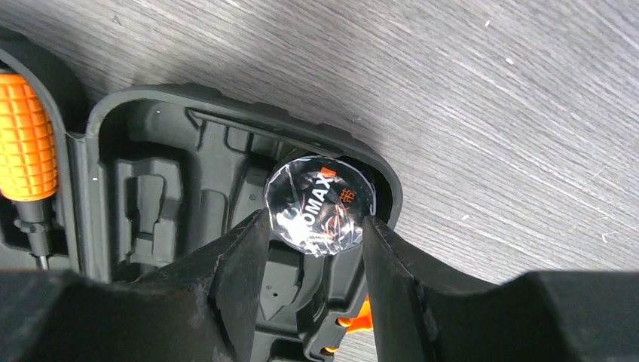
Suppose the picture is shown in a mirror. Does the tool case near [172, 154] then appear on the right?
yes

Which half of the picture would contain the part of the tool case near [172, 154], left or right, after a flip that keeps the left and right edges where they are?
left

